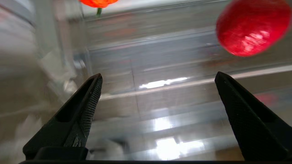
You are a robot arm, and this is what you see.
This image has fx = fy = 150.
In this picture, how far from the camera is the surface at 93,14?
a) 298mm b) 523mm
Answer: a)
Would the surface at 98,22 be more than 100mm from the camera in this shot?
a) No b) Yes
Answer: b)
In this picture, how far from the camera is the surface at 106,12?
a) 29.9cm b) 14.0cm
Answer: a)
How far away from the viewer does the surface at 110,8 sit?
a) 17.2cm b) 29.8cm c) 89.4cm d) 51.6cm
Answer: b)
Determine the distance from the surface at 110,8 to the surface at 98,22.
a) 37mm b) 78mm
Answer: a)
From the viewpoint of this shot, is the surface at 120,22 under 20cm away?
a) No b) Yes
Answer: a)
